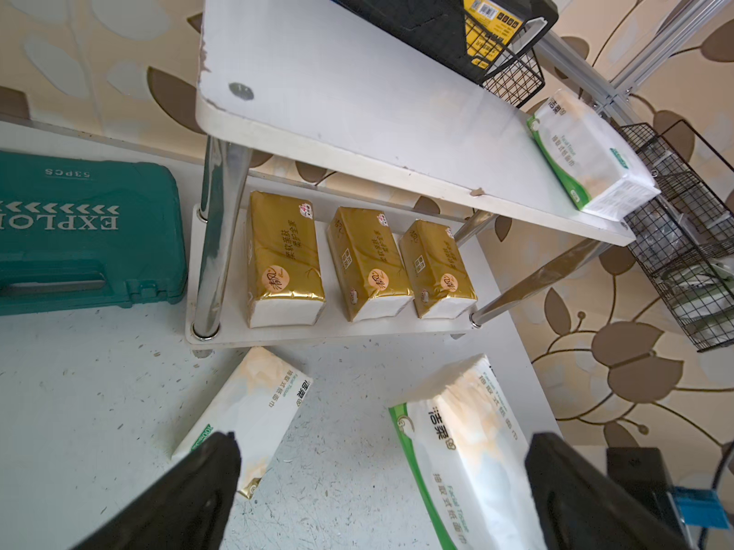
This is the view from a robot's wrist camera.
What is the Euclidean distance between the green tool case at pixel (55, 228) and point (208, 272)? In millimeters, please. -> About 232 millimeters, straight-line.
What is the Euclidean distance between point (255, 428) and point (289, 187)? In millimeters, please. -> About 446 millimeters, straight-line.
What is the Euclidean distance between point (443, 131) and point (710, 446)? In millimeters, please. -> About 695 millimeters, straight-line.
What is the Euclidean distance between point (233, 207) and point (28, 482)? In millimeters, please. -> About 324 millimeters, straight-line.
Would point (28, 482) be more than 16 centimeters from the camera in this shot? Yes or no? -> Yes.
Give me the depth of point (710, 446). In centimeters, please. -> Approximately 49.2 centimeters.
